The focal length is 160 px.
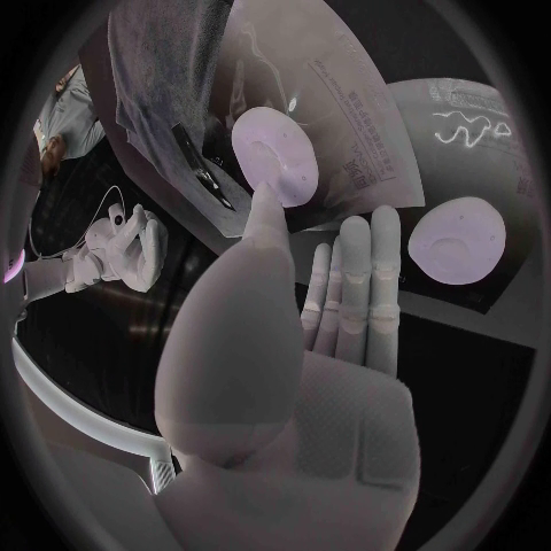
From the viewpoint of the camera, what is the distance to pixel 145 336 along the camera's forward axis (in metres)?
1.02

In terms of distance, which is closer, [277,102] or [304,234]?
[277,102]

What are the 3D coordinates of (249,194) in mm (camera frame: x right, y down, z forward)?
(-33, -76, 169)

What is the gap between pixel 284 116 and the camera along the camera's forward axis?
7.9 cm

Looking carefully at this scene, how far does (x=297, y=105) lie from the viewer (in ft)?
0.23

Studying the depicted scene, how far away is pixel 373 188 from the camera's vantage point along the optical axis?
89 millimetres

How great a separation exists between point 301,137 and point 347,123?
0.103 feet

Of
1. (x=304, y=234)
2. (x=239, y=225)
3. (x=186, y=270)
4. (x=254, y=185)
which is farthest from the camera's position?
(x=186, y=270)

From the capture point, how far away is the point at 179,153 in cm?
16.2

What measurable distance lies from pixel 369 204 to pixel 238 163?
0.403 feet

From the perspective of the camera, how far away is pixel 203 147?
135mm

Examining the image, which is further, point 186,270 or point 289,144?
point 186,270

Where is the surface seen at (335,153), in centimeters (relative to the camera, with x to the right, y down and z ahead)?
(3.7, -6.4, 8.4)

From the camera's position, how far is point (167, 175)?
23.5 centimetres

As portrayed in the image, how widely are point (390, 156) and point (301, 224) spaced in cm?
10.9

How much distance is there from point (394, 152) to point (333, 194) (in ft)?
0.18

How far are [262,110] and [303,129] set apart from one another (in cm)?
3.0

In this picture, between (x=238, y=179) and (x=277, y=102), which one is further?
(x=238, y=179)

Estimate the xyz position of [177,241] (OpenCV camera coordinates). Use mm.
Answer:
(-817, -228, 1093)

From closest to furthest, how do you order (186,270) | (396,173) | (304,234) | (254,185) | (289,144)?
(396,173)
(289,144)
(254,185)
(304,234)
(186,270)

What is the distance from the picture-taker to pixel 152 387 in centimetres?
105.2

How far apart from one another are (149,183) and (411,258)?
24.56 inches

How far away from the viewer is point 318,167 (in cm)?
9.9
